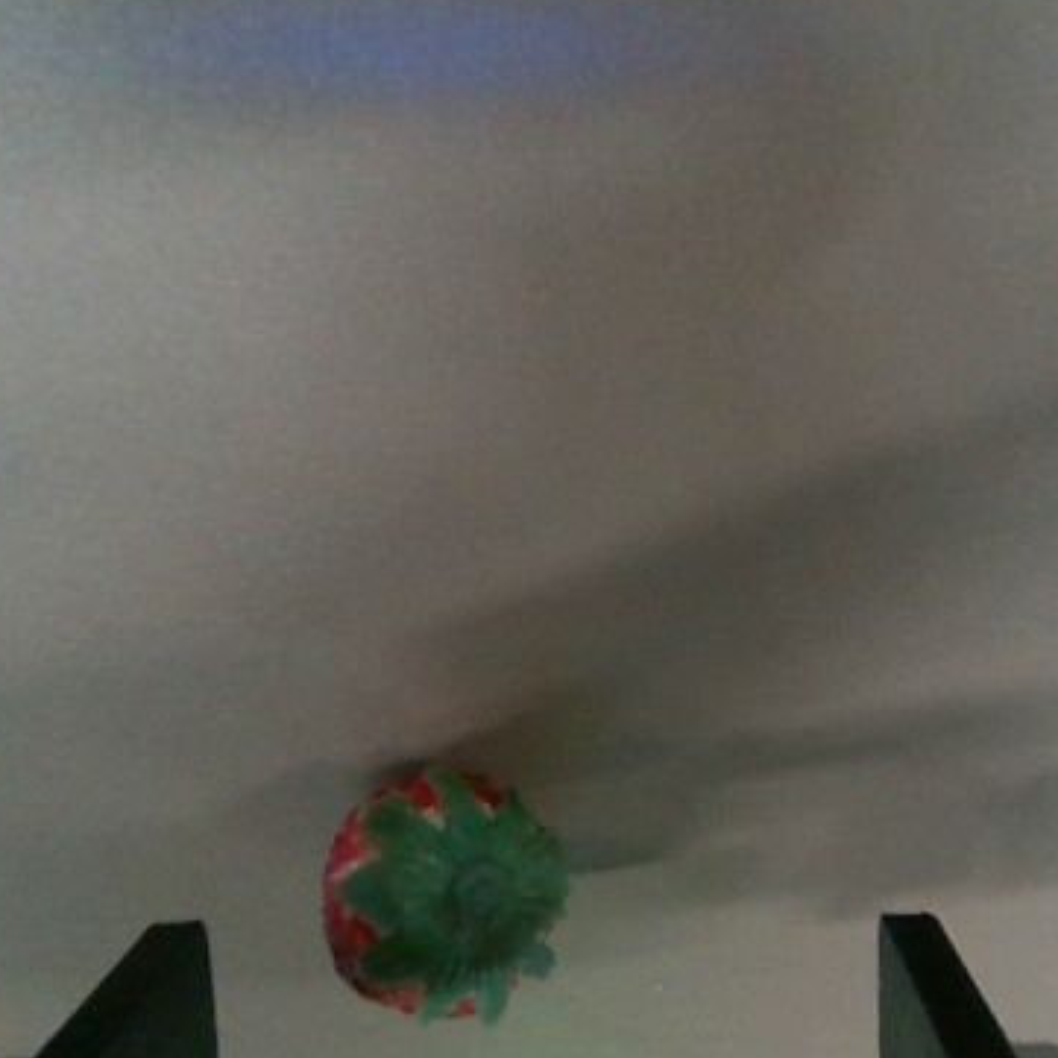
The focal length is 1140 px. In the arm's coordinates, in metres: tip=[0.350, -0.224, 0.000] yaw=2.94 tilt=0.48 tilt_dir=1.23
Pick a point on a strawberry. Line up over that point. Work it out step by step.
Strawberry: pixel (444, 880)
Where the gripper would land: (548, 939)
Offset right in the image ≈ -0.012 m
Offset up in the image ≈ 0.020 m
Image right, in the arm's axes = (cos(yaw), sin(yaw)) = (cos(2.94), sin(2.94)) = (-0.980, 0.200)
Image up, in the arm's axes = (-sin(yaw), cos(yaw)) = (-0.200, -0.980)
Move = offset right * image right + offset up * image up = -0.012 * (-0.980, 0.200) + 0.020 * (-0.200, -0.980) = (0.008, -0.022) m
New position = tip + move = (0.350, -0.224) + (0.008, -0.022) = (0.358, -0.246) m
Distance to move = sqrt(0.008^2 + (-0.022)^2) = 0.023 m
Lined up already (within 0.02 m)? 0.023 >= 0.02, so no
